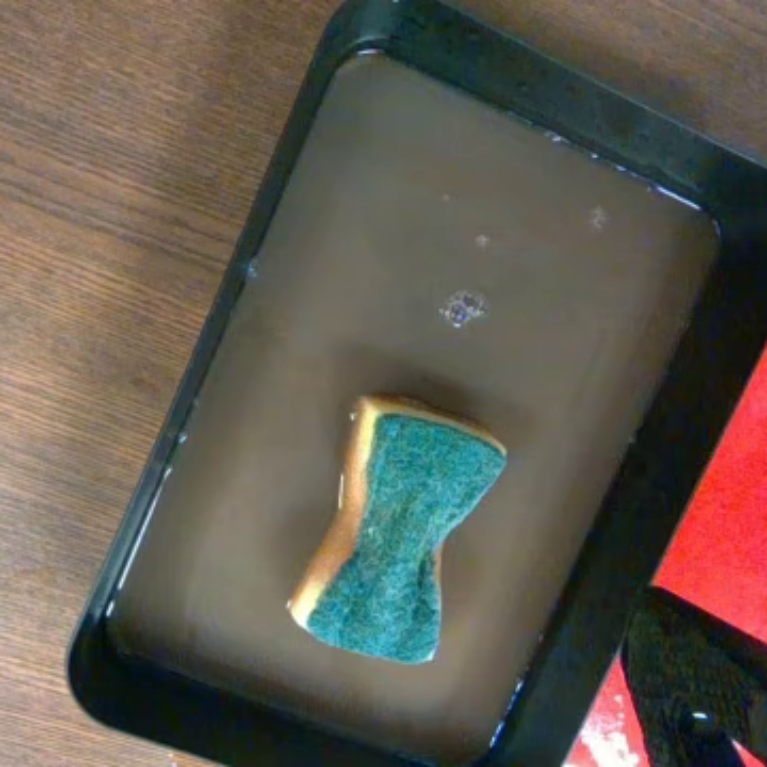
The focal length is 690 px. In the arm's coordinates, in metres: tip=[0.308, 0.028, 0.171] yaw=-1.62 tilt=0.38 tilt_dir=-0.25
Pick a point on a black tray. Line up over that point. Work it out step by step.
Black tray: pixel (148, 702)
Going straight down, the gripper lands at: (249, 434)
Error right in the picture: about -0.038 m
Error up in the picture: about -0.100 m
Picture right, in the arm's axes = (cos(yaw), sin(yaw)) = (cos(-1.62), sin(-1.62)) = (-0.049, -0.999)
Picture up, in the arm's axes = (-sin(yaw), cos(yaw)) = (0.999, -0.049)
Move = error right * picture right + error up * picture up = -0.038 * (-0.049, -0.999) + (-0.100) * (0.999, -0.049) = (-0.098, 0.043) m
Target = tip + move = (0.308, 0.028) + (-0.098, 0.043) = (0.210, 0.071) m
Distance to move = sqrt((-0.098)^2 + 0.043^2) = 0.107 m
Lined up to begin with (within 0.02 m)? 0.107 >= 0.02, so no
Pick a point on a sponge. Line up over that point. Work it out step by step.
Sponge: pixel (422, 457)
Going straight down, the gripper lands at: (249, 434)
Error right in the picture: about 0.062 m
Error up in the picture: about -0.004 m
Picture right, in the arm's axes = (cos(yaw), sin(yaw)) = (cos(-1.62), sin(-1.62)) = (-0.049, -0.999)
Picture up, in the arm's axes = (-sin(yaw), cos(yaw)) = (0.999, -0.049)
Move = error right * picture right + error up * picture up = 0.062 * (-0.049, -0.999) + (-0.004) * (0.999, -0.049) = (-0.007, -0.062) m
Target = tip + move = (0.308, 0.028) + (-0.007, -0.062) = (0.301, -0.034) m
Distance to move = sqrt((-0.007)^2 + (-0.062)^2) = 0.062 m
Lined up to begin with (within 0.02 m)? 0.062 >= 0.02, so no
